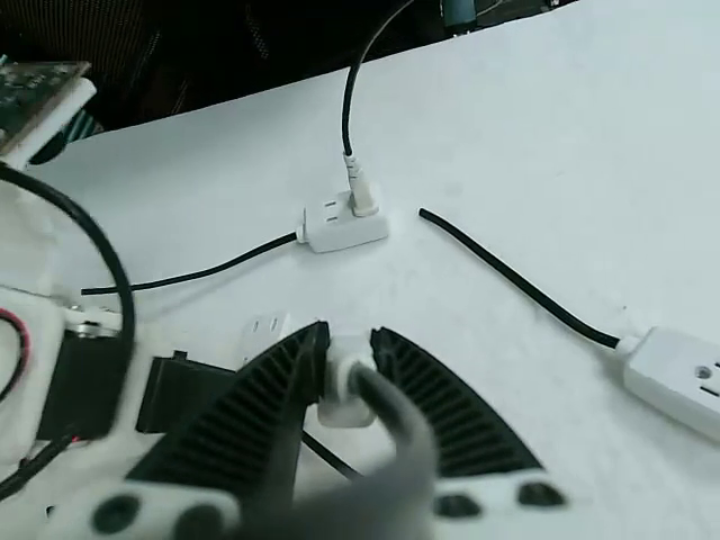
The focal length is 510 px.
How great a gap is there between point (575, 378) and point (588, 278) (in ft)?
0.17

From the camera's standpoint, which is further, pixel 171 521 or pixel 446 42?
pixel 446 42

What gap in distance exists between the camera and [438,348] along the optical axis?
0.25 metres

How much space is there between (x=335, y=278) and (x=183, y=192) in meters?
0.15

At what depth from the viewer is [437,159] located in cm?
32.1

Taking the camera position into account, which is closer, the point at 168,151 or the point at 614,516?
the point at 614,516

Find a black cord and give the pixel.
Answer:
(520,282)

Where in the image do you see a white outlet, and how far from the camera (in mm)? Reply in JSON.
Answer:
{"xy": [339, 225], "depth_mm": 285}

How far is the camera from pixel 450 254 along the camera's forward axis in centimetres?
27.7

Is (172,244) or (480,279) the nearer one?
(480,279)

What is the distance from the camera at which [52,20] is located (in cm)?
59.9

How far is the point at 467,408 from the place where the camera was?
9.7cm

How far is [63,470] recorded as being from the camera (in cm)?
26.5

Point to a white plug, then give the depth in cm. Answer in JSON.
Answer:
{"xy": [343, 394], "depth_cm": 12.3}

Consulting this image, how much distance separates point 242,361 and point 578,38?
306 mm

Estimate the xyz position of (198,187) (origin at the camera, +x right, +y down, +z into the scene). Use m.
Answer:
(-0.126, -0.061, 0.370)

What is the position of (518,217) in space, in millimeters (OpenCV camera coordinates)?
(81, -29, 279)

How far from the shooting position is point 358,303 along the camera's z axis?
0.904ft

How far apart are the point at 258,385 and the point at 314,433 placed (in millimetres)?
146

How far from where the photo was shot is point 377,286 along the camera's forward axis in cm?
27.9
